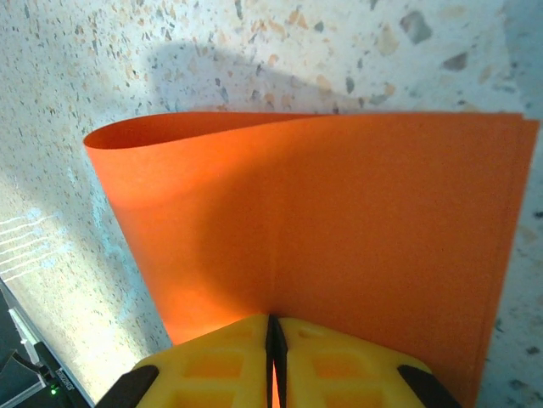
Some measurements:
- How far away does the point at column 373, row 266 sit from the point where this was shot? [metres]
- approx. 0.064 m
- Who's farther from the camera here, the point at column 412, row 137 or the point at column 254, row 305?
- the point at column 254, row 305
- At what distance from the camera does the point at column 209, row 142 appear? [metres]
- approx. 0.073 m
